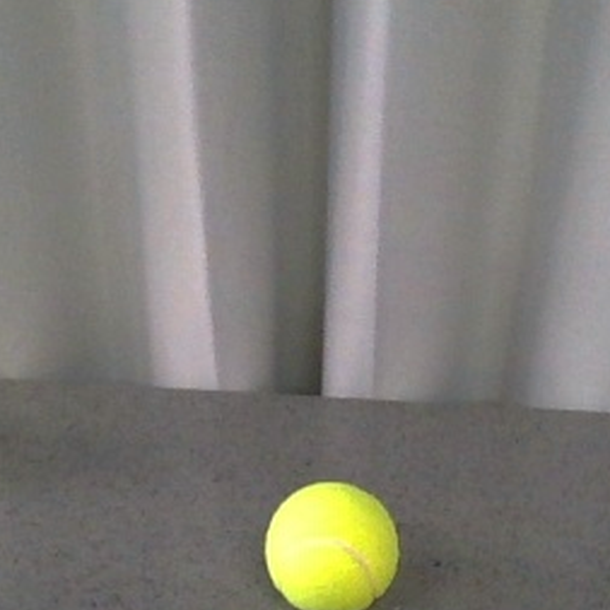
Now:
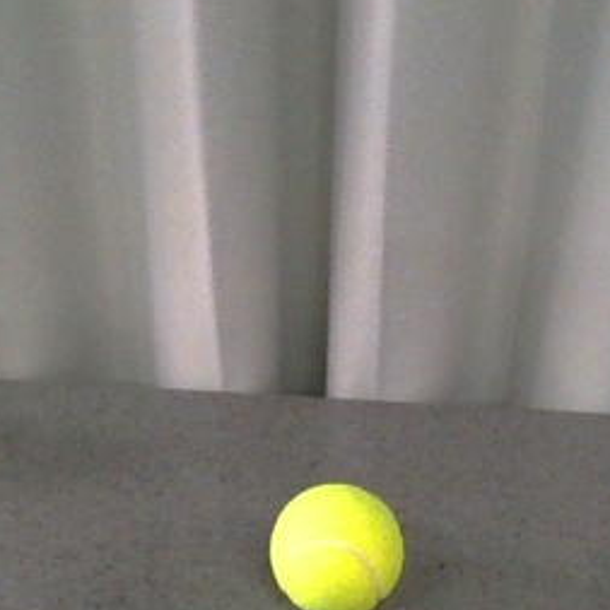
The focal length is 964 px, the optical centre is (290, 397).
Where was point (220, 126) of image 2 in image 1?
[215, 126]
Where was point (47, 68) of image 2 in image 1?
[42, 68]
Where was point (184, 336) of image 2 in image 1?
[180, 335]
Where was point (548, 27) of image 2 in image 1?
[542, 26]
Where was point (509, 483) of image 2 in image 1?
[505, 482]
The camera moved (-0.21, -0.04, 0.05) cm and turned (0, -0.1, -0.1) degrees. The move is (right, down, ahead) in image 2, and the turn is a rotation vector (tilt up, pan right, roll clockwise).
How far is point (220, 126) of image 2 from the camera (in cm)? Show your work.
Match in image 1: (215, 126)
Lens distortion: small
Without the rotation = (215, 126) rotated by (0, 0.1, 0.1) degrees = (217, 126)
Shift in x = 217 - 220 = -3 px, too small to triangulate
Depth by eye ≈ 59.3 cm
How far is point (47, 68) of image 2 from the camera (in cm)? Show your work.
Match in image 1: (42, 68)
Lens distortion: small
Without the rotation = (42, 68) rotated by (0, 0.1, 0.1) degrees = (44, 68)
Shift in x = 44 - 47 = -3 px, too small to triangulate
Depth by eye ≈ 60.9 cm
